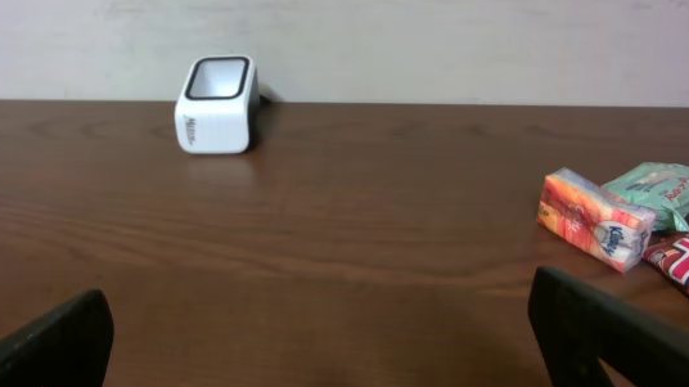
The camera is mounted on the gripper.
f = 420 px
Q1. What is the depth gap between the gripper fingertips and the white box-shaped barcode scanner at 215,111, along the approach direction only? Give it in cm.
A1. 37.1 centimeters

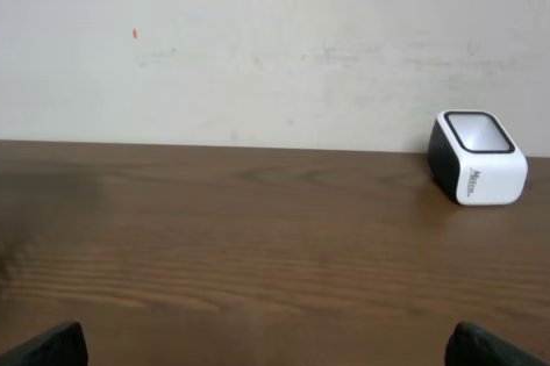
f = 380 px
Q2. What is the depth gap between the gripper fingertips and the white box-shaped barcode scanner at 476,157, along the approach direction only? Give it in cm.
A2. 35.4 centimeters

